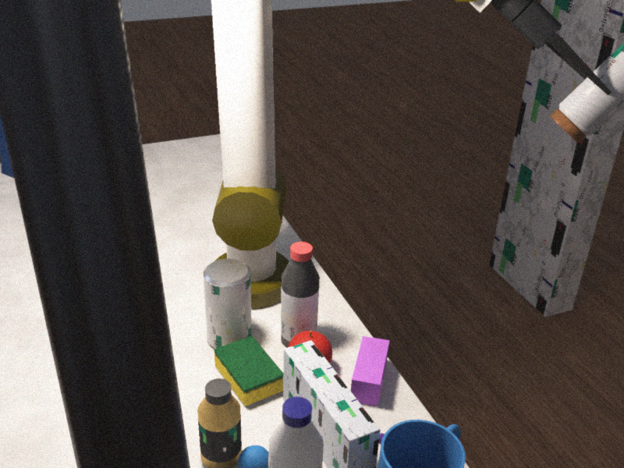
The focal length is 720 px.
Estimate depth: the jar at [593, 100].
Approximately 960mm.
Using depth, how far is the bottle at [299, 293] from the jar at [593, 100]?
Approximately 475mm.
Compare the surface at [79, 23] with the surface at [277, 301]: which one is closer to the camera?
The surface at [79, 23].
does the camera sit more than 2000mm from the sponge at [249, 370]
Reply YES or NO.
NO.
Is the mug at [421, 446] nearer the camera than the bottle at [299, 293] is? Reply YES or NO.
YES.
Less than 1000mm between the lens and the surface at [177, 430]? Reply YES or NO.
YES.
